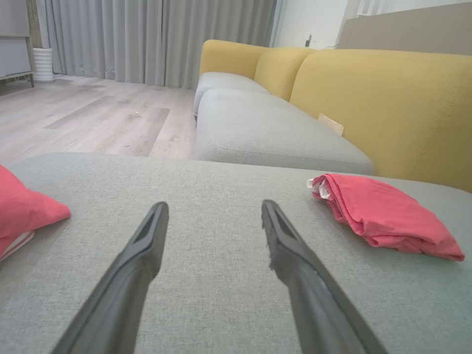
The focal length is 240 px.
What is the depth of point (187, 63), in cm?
349.5
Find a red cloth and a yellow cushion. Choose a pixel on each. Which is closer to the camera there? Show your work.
Red cloth: pixel (372, 207), depth: about 30.0 cm
Yellow cushion: pixel (428, 108), depth: about 64.4 cm
Compare the depths: 30.0 < 64.4
Closer to the camera: red cloth
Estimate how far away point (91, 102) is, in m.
2.26
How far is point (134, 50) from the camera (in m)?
3.35
